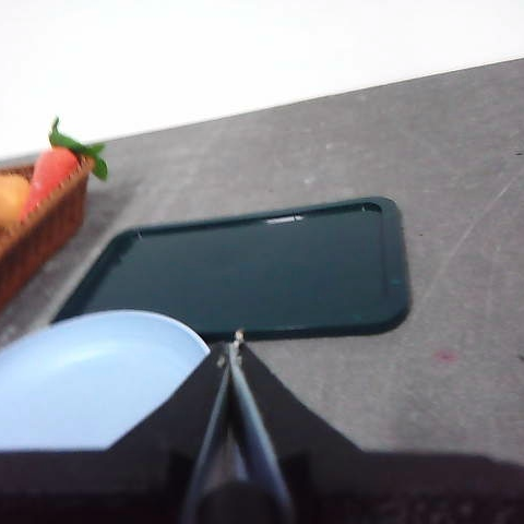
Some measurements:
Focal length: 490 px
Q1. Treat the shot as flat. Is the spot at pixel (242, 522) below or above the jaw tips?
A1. below

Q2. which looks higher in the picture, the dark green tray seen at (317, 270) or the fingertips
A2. the dark green tray seen at (317, 270)

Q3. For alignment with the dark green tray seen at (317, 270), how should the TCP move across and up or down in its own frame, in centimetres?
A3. right: 6cm, down: 7cm

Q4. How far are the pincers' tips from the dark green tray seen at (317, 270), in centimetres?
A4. 25cm

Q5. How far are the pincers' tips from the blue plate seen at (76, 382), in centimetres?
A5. 23cm

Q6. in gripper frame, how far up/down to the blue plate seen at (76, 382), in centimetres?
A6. down: 12cm

